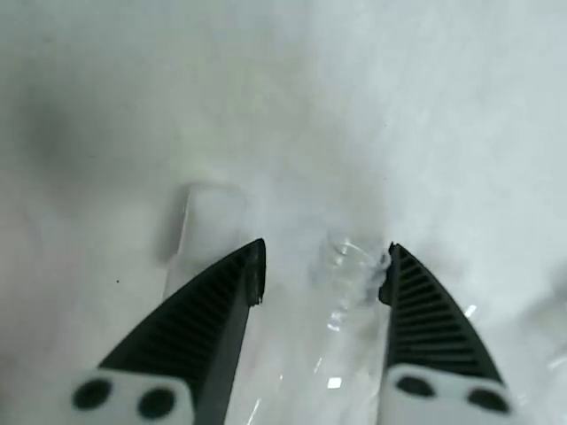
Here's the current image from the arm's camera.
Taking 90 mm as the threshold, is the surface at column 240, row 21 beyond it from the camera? yes
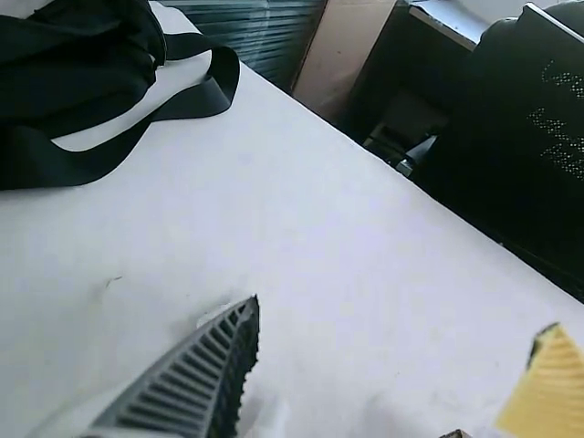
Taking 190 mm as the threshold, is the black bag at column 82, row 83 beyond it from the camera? yes
